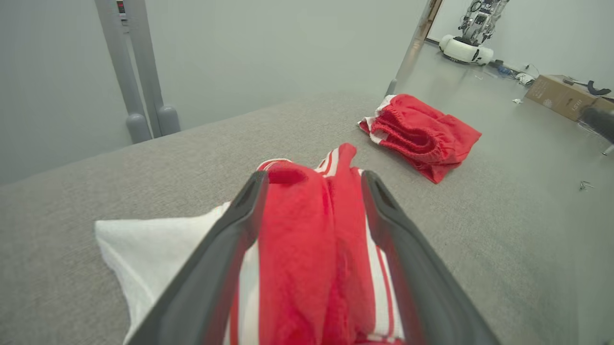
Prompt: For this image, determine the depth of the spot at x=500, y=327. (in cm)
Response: 19

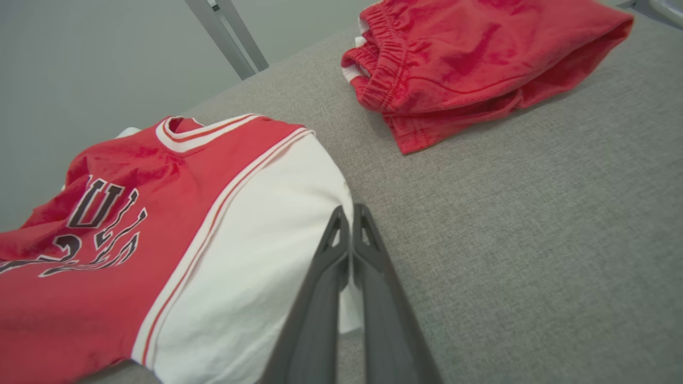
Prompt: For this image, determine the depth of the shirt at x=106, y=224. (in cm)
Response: 24

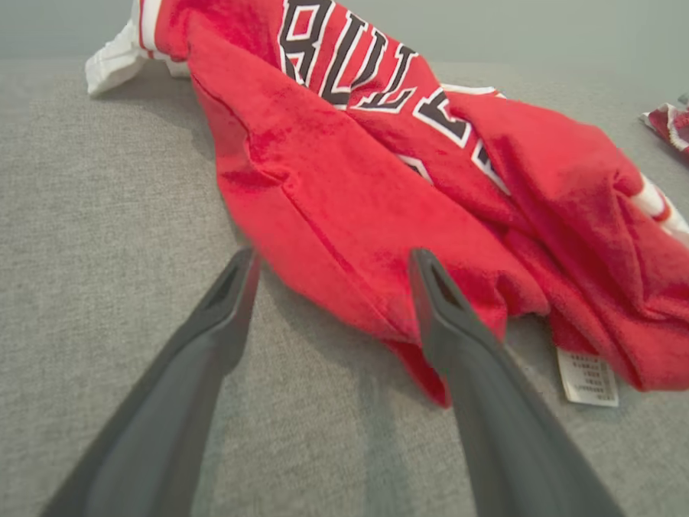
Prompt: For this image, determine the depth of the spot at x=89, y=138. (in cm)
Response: 17

